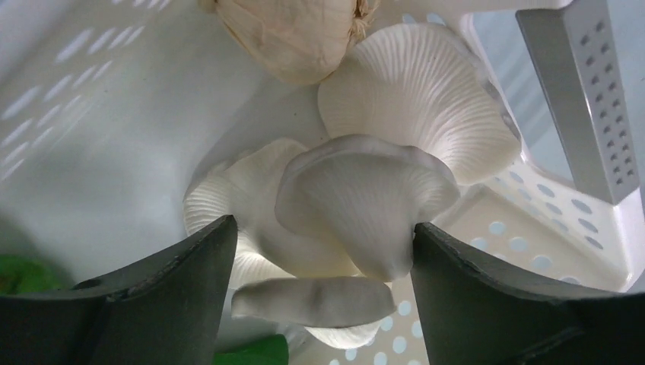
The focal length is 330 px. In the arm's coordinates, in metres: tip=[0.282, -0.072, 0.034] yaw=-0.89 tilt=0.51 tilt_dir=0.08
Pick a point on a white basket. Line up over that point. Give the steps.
White basket: pixel (138, 94)
Spot straight below the gripper: (321, 224)
Gap right in the picture ≈ -0.067 m
Gap up in the picture ≈ 0.059 m
Picture right, in the arm's axes = (cos(yaw), sin(yaw)) = (cos(-0.89), sin(-0.89)) = (0.629, -0.777)
Picture up, in the arm's axes = (-sin(yaw), cos(yaw)) = (0.777, 0.629)
Move = gap right * picture right + gap up * picture up = -0.067 * (0.629, -0.777) + 0.059 * (0.777, 0.629) = (0.004, 0.089) m
Goal = tip + move = (0.282, -0.072) + (0.004, 0.089) = (0.286, 0.017) m
Length of the move = sqrt(0.004^2 + 0.089^2) = 0.089 m
Lined up to begin with (within 0.02 m)? 0.089 >= 0.02, so no
